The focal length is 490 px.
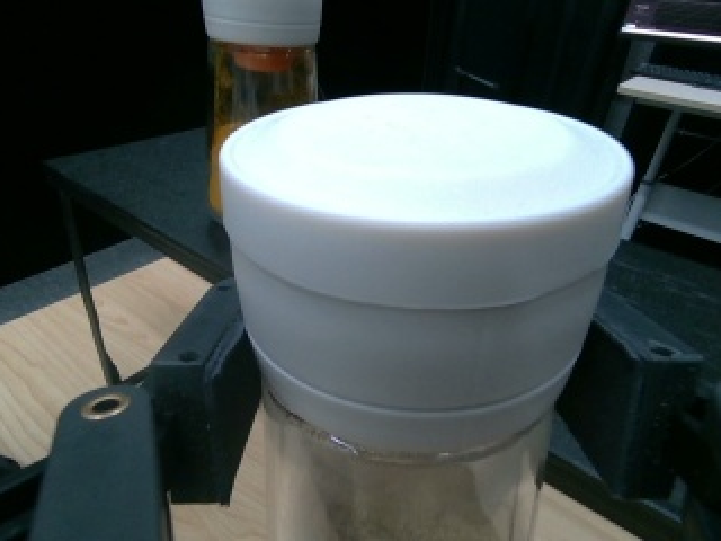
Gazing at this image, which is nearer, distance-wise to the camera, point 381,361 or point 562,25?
point 381,361

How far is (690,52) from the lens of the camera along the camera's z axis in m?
1.564

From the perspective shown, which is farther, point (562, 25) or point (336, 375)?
point (562, 25)

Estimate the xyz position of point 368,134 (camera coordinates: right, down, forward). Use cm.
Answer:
(0.1, -1.9, 7.0)

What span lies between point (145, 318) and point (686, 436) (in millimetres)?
453

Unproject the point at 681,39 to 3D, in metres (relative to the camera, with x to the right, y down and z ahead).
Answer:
(0.952, -0.685, 1.447)

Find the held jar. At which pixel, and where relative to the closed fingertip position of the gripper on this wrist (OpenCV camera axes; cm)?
[262, 57], offset (-4.8, -9.2, 8.4)

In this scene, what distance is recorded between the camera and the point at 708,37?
1407 millimetres

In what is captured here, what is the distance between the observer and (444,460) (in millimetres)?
67

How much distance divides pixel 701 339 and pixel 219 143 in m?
0.218

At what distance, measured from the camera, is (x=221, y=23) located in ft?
0.627

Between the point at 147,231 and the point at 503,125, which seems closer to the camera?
the point at 503,125

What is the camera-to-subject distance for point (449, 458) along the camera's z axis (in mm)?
67

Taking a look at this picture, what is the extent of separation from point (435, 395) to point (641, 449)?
0.113ft

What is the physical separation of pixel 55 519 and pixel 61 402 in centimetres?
37.4

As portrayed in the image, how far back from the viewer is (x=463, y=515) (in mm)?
72

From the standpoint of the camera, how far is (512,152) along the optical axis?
0.065 m

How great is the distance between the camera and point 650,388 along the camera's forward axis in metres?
0.068
